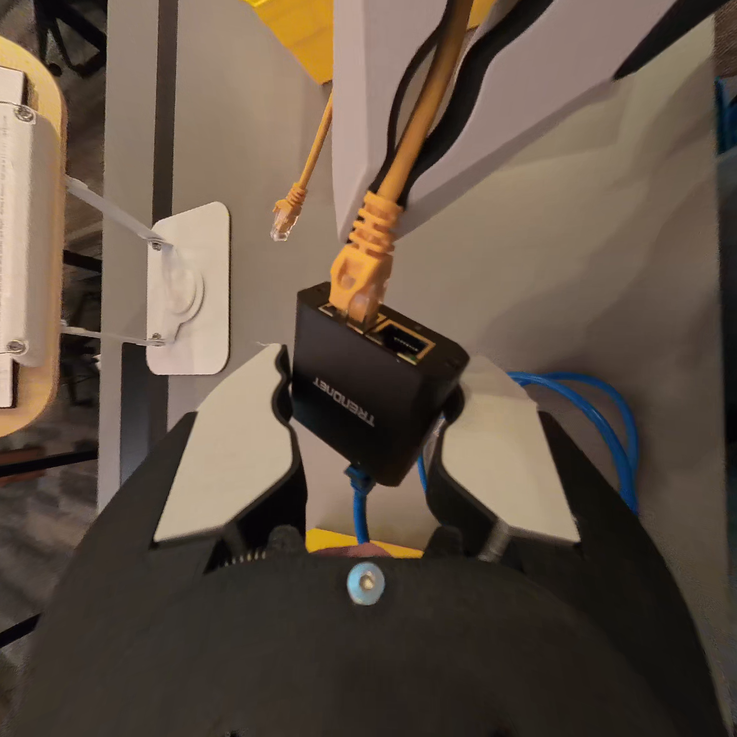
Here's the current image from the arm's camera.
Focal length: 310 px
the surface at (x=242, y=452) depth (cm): 8
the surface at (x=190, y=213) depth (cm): 43
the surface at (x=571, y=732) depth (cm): 4
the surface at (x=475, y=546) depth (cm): 7
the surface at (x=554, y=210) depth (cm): 25
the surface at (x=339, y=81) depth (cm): 7
